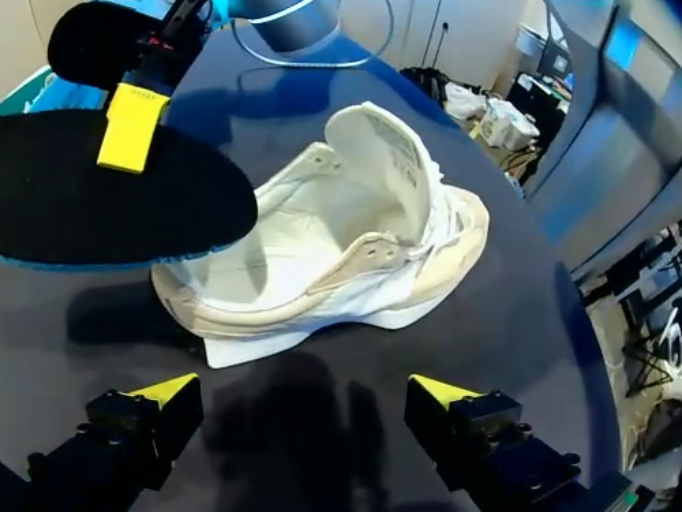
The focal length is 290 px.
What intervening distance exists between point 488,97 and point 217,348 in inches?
105.66

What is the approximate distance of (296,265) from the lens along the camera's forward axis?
21.4cm

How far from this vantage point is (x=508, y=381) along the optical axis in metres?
0.23

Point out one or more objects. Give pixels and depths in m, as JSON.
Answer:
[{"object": "black table", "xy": [281, 482], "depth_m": 0.162}]

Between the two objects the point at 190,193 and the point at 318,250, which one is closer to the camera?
the point at 190,193

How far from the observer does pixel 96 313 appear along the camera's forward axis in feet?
0.65

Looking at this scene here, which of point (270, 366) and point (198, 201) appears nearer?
point (198, 201)

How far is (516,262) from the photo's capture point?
0.30 meters

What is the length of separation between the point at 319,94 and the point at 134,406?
481 mm

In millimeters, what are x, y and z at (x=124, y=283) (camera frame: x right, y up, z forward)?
(-207, -24, 220)

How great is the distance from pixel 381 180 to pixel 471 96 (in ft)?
7.48

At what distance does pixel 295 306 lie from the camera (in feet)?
0.49

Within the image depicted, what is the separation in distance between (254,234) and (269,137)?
8.39 inches

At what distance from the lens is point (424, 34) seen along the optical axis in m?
1.73

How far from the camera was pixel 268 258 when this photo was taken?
0.20 m

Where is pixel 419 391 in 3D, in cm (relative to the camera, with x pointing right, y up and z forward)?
(3.1, -5.0, 9.8)

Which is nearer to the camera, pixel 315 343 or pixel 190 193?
pixel 190 193

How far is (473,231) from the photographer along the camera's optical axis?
0.744 feet
